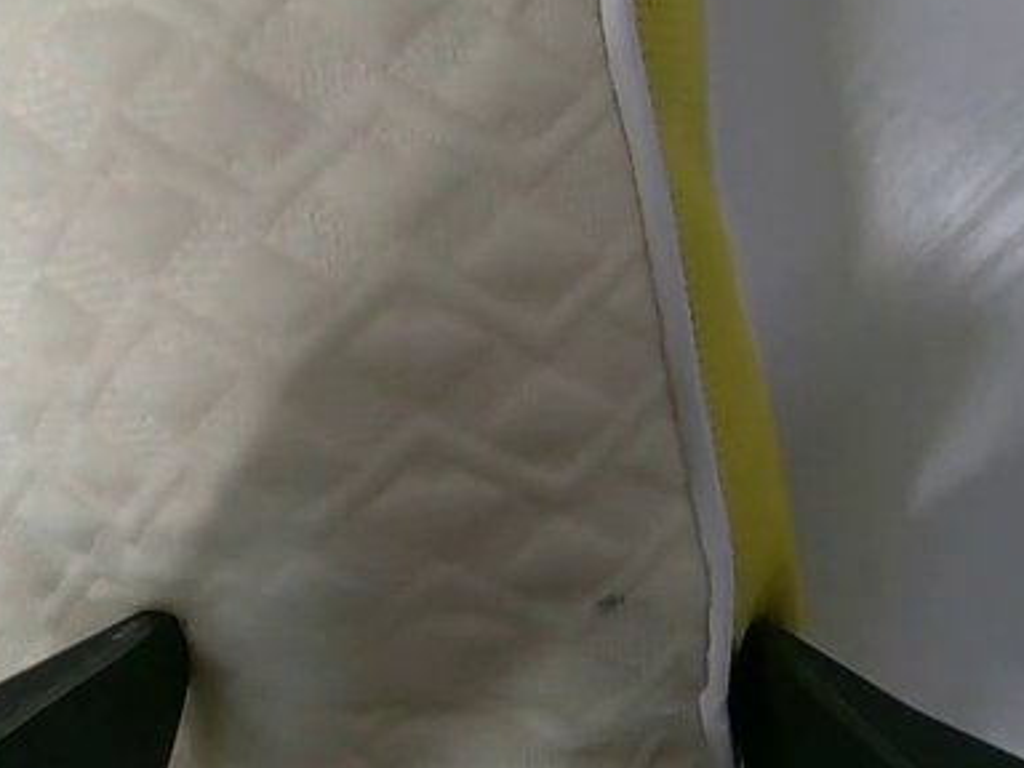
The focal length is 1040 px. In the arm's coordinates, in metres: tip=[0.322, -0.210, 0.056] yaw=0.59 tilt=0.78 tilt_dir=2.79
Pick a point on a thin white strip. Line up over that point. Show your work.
Thin white strip: at (641, 164)
Where the gripper would land: (443, 638)
Gap right in the picture ~ 0.032 m
Gap up in the picture ~ 0.063 m
Picture right, in the arm's axes = (cos(yaw), sin(yaw)) = (cos(0.59), sin(0.59)) = (0.831, 0.556)
Picture up, in the arm's axes = (-sin(yaw), cos(yaw)) = (-0.556, 0.831)
Move = gap right * picture right + gap up * picture up = 0.032 * (0.831, 0.556) + 0.063 * (-0.556, 0.831) = (-0.008, 0.070) m
Target = tip + move = (0.322, -0.210) + (-0.008, 0.070) = (0.314, -0.140) m
Distance to move = sqrt((-0.008)**2 + 0.070**2) = 0.070 m
Already lined up (within 0.02 m)? 0.070 >= 0.02, so no
